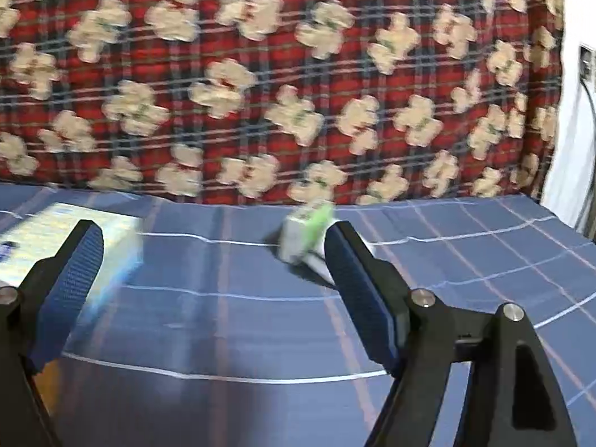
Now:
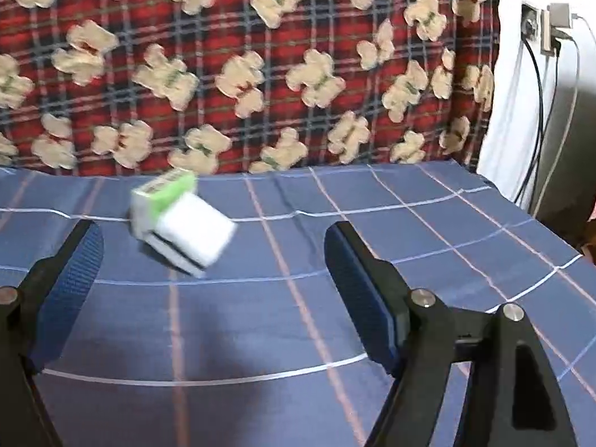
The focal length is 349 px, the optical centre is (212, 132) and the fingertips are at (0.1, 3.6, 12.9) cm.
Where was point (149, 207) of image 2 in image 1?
[303, 233]
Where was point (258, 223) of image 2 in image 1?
[380, 247]
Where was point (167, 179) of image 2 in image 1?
[313, 208]
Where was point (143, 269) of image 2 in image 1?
[296, 287]
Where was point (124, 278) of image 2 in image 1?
[278, 295]
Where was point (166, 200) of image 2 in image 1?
[315, 227]
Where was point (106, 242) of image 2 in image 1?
[256, 264]
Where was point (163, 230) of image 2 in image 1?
[320, 252]
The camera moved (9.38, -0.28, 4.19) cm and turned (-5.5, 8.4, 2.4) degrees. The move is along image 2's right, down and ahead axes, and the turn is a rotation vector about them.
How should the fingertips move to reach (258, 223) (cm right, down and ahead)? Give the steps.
Match in image 1: (380, 247)
Lens distortion: too large to triangulate
Depth ~ 33.4 cm
Right of the camera ~ 4.5 cm
Down from the camera ~ 9.0 cm
From the fingertips = (right, down, depth) - fingertips = (4.5, 9.0, 33.4) - (0.1, 3.6, 12.9) = (4.4, 5.4, 20.5) cm
Between the fingers? no
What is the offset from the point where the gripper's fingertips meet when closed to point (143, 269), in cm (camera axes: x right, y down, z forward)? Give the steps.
Match in image 1: (296, 287)
Lens distortion: too large to triangulate
Depth ~ 26.0 cm
Right of the camera ~ -5.6 cm
Down from the camera ~ 11.0 cm
From the fingertips = (right, down, depth) - fingertips = (-5.6, 11.0, 26.0) - (0.1, 3.6, 12.9) = (-5.7, 7.4, 13.1) cm
Between the fingers? no
